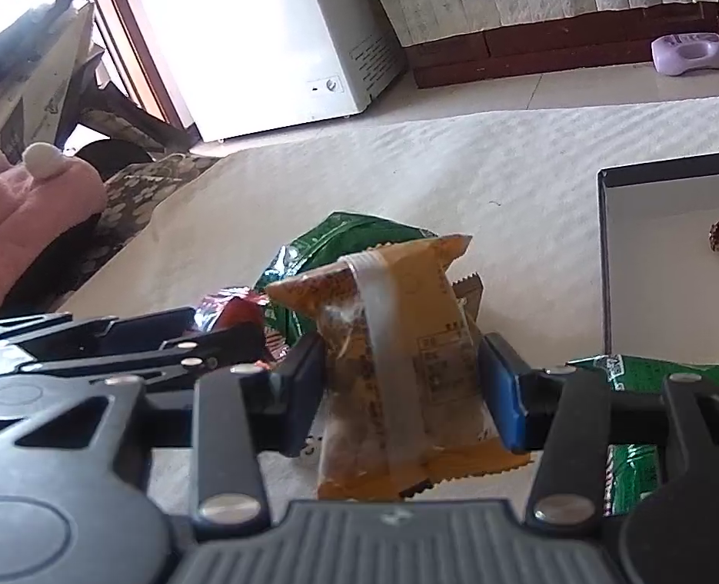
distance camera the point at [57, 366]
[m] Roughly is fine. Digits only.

0.2

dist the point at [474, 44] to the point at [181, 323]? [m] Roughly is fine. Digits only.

1.9

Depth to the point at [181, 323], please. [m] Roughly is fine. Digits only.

0.3

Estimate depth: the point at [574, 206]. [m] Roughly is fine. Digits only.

0.4

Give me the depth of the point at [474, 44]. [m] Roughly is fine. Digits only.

1.9

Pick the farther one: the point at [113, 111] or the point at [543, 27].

point at [543, 27]

